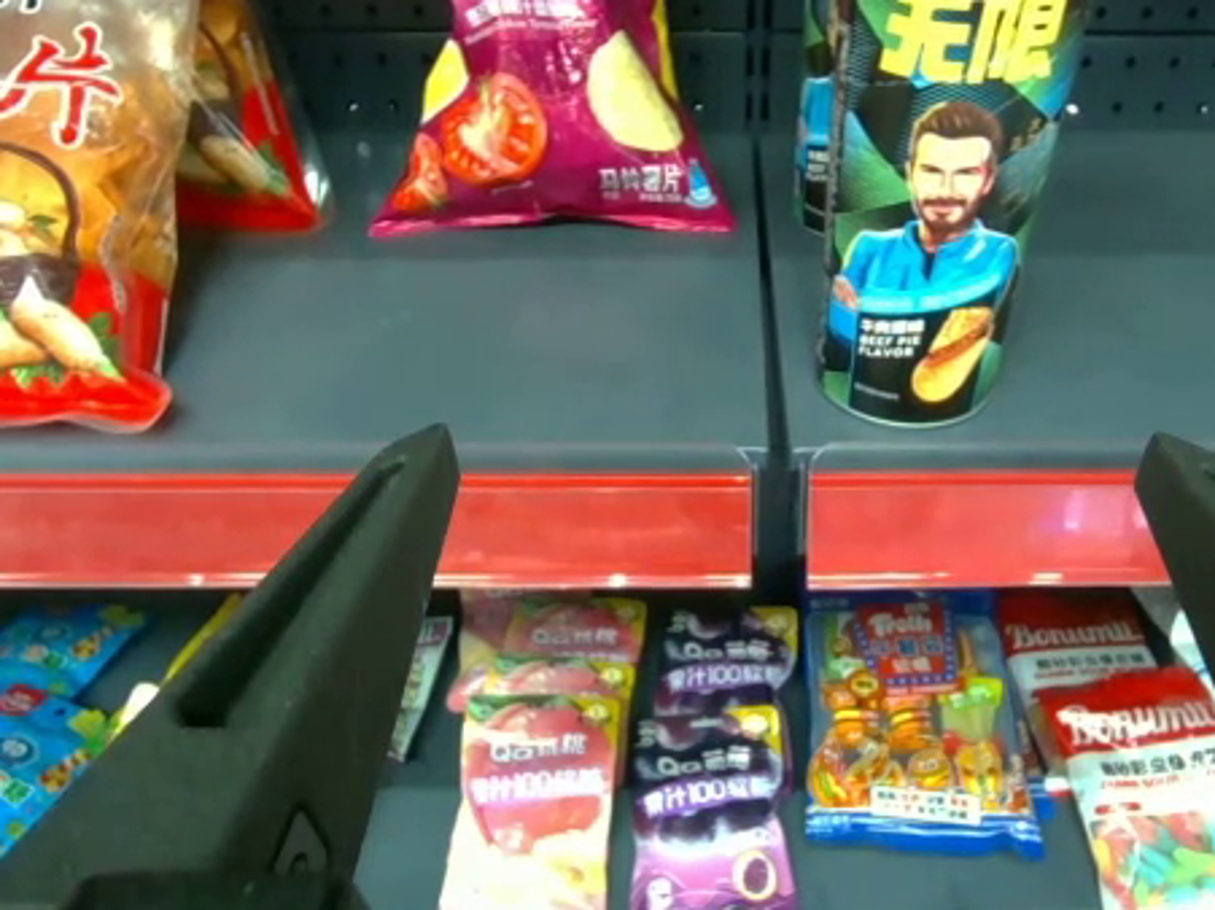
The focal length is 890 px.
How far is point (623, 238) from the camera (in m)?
0.40
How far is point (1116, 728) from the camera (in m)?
0.63
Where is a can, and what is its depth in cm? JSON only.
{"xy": [957, 68], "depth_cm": 22.5}
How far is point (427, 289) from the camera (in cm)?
37.3
